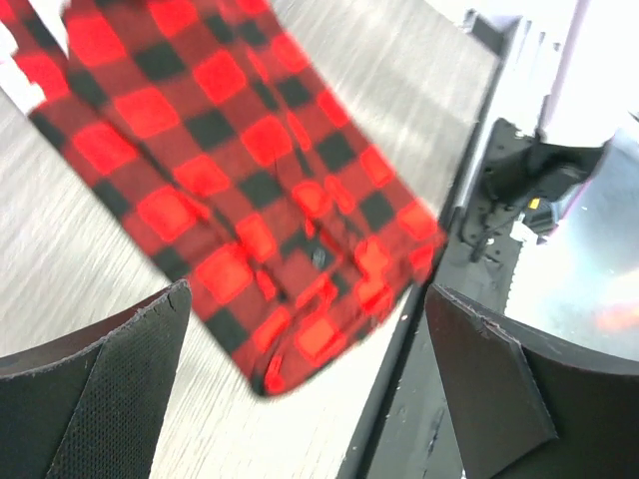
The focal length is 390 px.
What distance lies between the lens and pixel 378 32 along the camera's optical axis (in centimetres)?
49.3

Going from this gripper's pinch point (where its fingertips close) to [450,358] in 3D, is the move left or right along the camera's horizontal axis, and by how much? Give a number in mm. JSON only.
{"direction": "right", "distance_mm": 44}

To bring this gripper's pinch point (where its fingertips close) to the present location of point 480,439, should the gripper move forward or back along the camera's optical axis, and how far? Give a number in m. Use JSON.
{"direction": "back", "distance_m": 0.047}

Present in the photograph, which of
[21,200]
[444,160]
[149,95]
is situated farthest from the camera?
[444,160]

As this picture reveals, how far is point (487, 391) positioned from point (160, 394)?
0.305 ft

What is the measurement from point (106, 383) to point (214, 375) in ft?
0.890

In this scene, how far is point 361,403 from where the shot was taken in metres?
0.386

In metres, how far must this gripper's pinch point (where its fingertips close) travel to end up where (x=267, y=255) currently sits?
0.228

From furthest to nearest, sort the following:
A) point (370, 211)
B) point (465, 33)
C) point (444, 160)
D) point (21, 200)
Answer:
point (465, 33) → point (444, 160) → point (370, 211) → point (21, 200)

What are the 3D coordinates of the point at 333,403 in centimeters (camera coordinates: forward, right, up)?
(37.5, 1.3, -15.6)

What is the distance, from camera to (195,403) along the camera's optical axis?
330mm

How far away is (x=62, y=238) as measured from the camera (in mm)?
318

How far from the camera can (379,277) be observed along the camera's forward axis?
0.420m

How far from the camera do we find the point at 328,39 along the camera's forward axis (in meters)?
0.462

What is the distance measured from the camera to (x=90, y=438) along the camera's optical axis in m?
0.080

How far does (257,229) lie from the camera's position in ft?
1.229

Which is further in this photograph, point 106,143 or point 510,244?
point 510,244

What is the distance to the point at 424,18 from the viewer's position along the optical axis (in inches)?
20.88

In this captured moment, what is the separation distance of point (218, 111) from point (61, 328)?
0.238 meters

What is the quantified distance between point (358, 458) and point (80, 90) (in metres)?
0.426

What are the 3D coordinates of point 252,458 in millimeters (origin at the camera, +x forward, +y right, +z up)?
(338, -59, -189)

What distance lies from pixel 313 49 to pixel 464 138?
0.224 m

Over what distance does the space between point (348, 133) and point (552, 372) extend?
0.398m

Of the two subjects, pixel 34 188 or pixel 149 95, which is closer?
pixel 34 188

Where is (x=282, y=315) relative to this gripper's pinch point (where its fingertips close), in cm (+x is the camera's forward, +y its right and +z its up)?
(21.9, -3.3, -5.1)

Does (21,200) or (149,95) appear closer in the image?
(21,200)

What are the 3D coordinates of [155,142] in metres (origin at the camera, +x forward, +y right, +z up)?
(0.361, -0.153, 0.092)
